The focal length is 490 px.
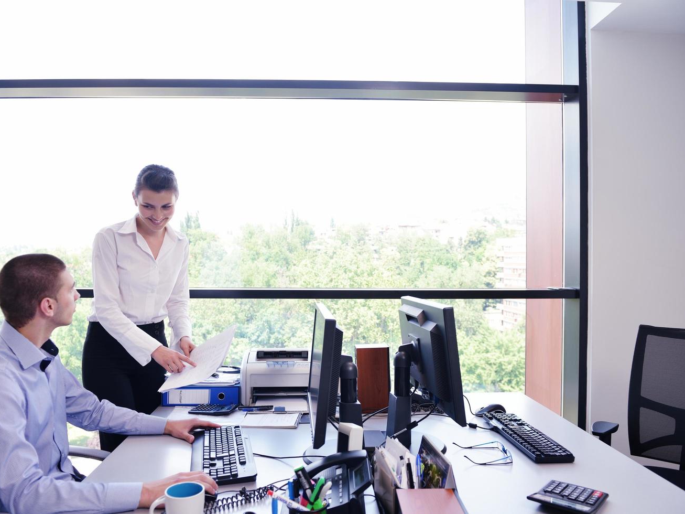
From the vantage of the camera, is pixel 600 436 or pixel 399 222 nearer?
pixel 600 436

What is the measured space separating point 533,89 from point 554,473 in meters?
2.23

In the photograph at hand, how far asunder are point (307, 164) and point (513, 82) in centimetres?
138

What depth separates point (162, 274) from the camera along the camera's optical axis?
2.22 metres

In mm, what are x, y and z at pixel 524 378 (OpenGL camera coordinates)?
(1139, -764, -3085)

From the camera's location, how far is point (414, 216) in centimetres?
296

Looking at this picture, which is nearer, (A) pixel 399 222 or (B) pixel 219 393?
(B) pixel 219 393

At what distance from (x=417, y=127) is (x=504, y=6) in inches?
39.3

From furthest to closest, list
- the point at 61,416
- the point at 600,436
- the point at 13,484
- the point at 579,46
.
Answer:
the point at 579,46, the point at 600,436, the point at 61,416, the point at 13,484

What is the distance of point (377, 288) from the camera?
2.89 metres

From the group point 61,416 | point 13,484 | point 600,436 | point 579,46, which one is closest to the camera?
point 13,484

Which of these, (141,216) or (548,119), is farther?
(548,119)

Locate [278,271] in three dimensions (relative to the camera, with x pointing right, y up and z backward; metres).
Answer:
(-0.38, -0.09, -2.92)

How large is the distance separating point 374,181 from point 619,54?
5.20 feet

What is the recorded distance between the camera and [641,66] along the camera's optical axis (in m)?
2.87

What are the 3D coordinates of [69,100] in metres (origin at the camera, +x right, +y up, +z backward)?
(-1.62, 0.93, -2.87)

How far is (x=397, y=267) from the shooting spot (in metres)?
2.97

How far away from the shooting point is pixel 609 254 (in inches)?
113

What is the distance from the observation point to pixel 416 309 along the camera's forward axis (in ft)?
5.52

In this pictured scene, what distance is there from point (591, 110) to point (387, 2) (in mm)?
1386

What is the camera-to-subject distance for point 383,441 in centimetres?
162

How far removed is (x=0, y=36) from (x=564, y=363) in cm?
397

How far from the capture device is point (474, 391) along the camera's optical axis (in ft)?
9.96
